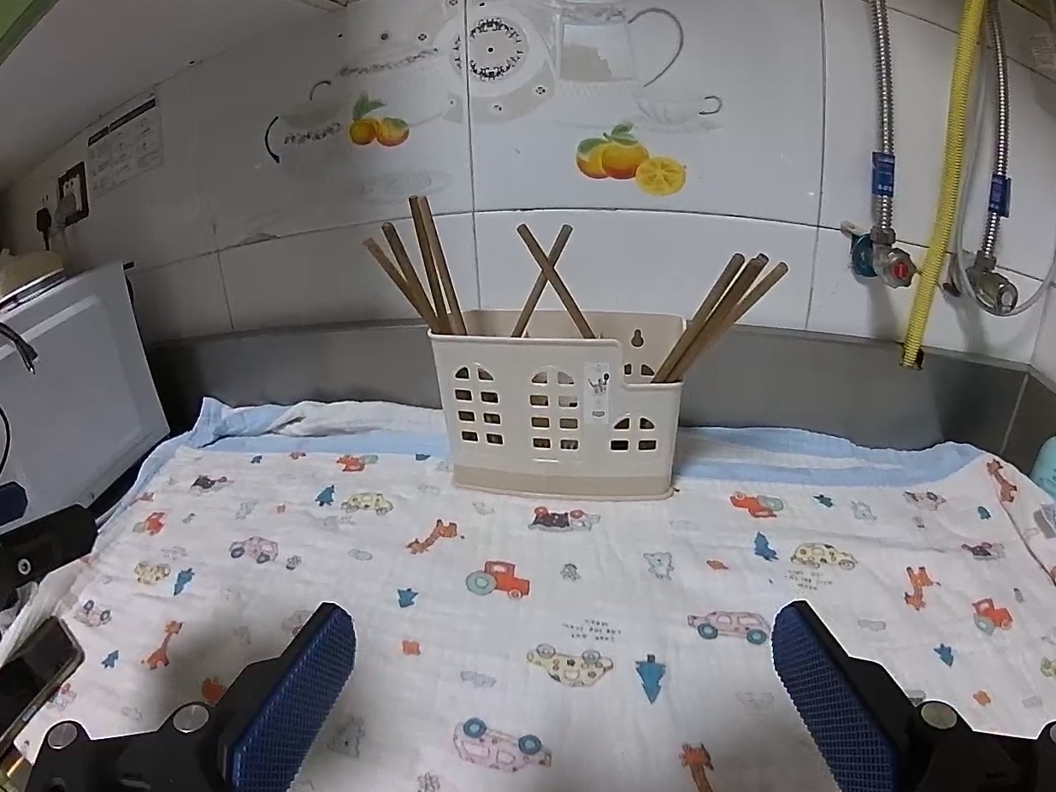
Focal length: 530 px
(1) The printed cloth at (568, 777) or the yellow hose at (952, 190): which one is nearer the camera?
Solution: the printed cloth
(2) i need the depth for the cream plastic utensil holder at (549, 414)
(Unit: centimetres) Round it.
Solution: 40 centimetres
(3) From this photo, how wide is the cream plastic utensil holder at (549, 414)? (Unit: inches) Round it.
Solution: 7 inches
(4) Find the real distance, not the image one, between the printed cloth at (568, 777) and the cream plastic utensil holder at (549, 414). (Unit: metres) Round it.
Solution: 0.26 metres
